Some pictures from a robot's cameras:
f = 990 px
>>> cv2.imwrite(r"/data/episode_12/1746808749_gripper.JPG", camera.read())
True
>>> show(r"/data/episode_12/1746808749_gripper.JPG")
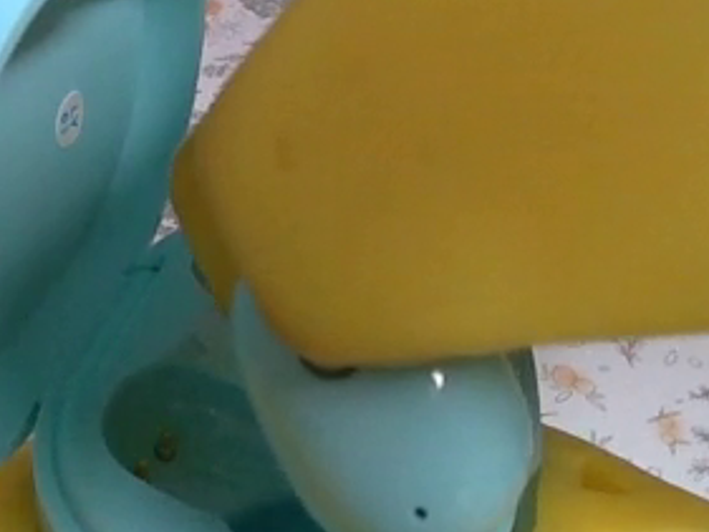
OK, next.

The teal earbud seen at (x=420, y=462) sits 5.9 cm from the camera.
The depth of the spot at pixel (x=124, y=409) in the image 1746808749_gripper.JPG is 7.5 cm.
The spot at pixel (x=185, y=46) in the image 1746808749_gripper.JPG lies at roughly 10.3 cm from the camera.
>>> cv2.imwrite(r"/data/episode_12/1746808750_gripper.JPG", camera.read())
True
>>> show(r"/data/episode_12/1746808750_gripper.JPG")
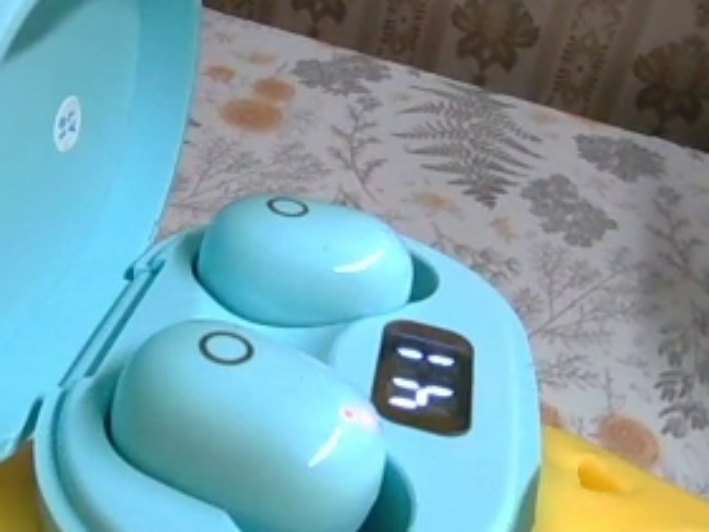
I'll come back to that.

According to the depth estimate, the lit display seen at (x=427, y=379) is 8.8 cm from the camera.
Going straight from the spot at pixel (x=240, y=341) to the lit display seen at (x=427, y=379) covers 1.9 cm.
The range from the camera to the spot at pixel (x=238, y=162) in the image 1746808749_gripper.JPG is 5.0 cm.
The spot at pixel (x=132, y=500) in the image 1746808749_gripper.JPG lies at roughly 7.0 cm from the camera.
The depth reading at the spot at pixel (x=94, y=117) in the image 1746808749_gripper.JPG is 9.3 cm.
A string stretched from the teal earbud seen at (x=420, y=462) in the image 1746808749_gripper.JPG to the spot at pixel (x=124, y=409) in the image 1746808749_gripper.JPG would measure 2.6 cm.
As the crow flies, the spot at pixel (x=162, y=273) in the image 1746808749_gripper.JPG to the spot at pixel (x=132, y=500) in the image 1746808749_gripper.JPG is 2.8 cm.
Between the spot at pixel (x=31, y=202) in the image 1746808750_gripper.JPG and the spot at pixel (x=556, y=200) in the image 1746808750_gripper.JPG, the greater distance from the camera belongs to the spot at pixel (x=556, y=200) in the image 1746808750_gripper.JPG.
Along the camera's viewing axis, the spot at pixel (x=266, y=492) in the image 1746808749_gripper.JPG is 7.0 cm out.
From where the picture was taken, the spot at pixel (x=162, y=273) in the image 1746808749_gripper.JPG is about 9.2 cm away.
